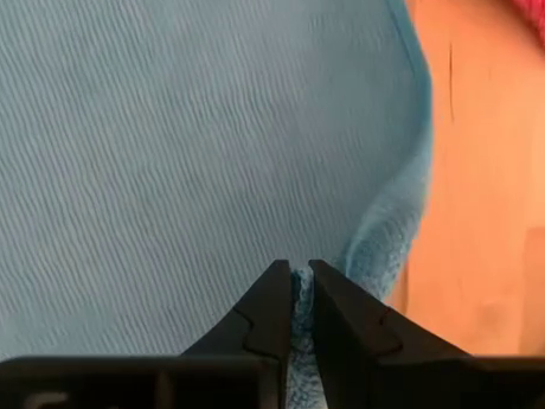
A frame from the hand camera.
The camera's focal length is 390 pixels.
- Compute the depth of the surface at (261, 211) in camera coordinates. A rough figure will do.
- 13 centimetres
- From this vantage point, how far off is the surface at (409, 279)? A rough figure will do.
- 14 centimetres
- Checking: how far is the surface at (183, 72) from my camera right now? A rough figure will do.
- 12 centimetres
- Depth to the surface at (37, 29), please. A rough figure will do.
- 12 centimetres
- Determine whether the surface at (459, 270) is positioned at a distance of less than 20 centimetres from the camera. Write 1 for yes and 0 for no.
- 1
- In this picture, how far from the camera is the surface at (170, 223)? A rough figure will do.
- 12 centimetres
